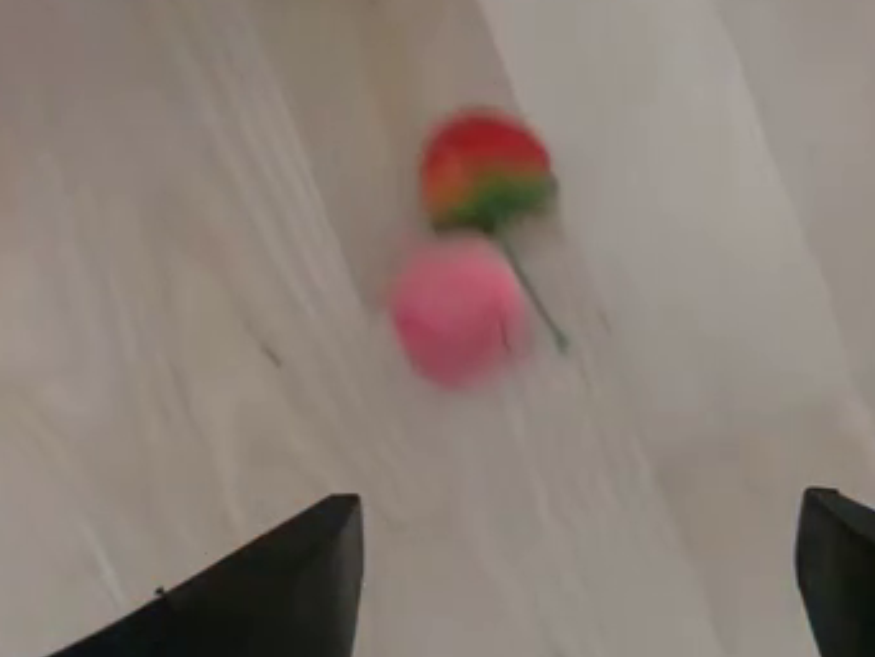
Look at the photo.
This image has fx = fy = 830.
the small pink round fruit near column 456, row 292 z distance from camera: 16 cm
